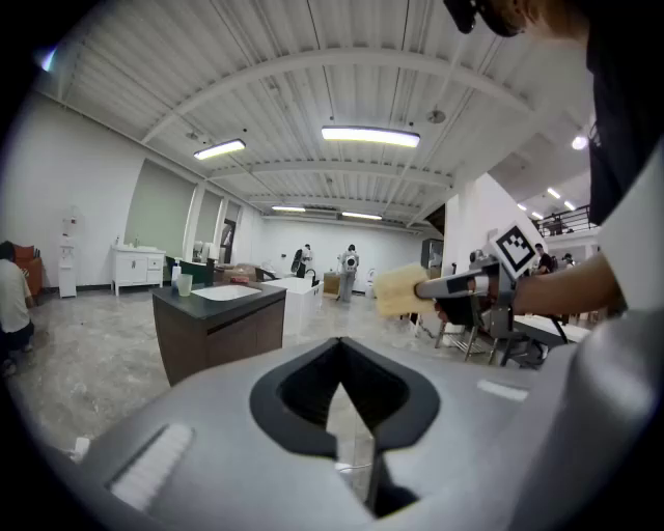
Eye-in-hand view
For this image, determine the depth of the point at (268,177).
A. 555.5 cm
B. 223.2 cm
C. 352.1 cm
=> C
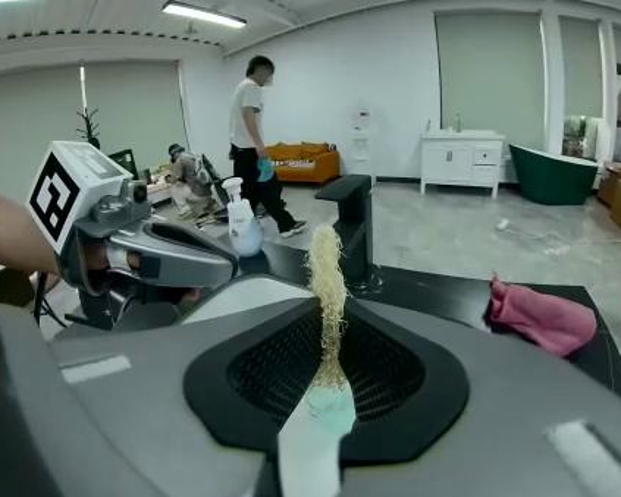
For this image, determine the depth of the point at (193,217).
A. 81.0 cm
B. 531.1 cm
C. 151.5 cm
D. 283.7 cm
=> D
